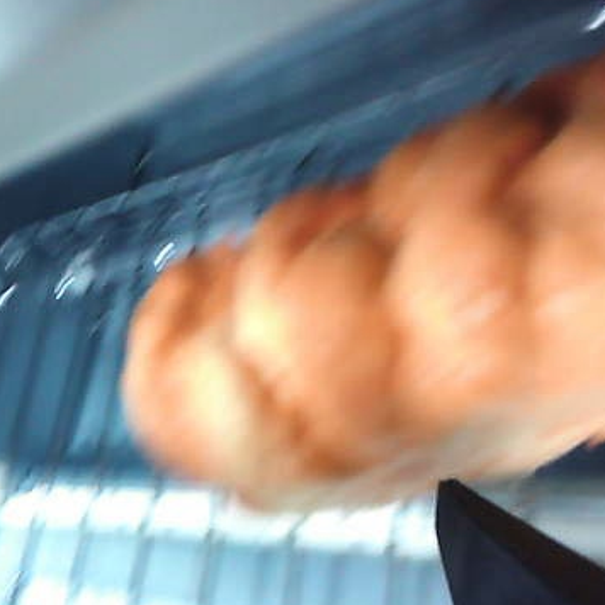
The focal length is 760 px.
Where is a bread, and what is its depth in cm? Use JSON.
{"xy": [437, 327], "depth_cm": 10.7}
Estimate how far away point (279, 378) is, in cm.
12.5
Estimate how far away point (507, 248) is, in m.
0.103
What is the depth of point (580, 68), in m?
0.114
